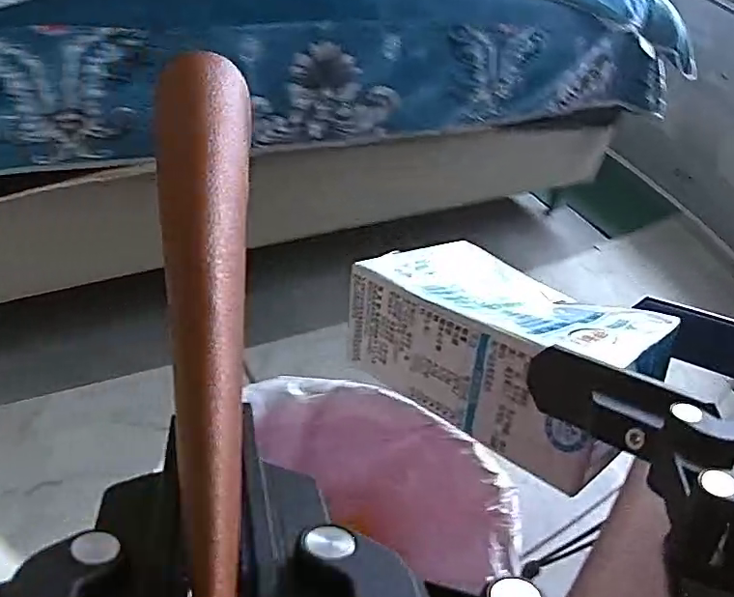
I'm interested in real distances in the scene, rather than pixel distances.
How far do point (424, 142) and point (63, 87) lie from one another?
521mm

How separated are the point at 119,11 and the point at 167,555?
514 mm

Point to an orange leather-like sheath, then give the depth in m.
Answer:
(205, 334), 0.064 m

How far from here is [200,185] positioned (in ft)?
0.20

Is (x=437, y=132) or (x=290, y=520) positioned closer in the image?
(x=290, y=520)

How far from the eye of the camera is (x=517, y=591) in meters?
0.07

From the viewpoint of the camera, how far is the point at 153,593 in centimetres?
6.9

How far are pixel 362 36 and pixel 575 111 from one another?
564mm

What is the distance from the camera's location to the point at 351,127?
2.311ft

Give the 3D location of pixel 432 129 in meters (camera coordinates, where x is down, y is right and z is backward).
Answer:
(-0.226, 0.096, -0.791)

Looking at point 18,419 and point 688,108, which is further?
point 688,108

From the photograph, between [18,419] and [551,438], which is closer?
[551,438]

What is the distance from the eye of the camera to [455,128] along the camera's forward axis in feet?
2.70

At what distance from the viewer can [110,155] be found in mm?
544

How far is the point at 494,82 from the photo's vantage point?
802 millimetres

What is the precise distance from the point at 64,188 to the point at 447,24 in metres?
0.50

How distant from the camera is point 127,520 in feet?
0.26

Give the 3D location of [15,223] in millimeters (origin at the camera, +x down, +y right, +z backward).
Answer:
(-81, -369, -550)
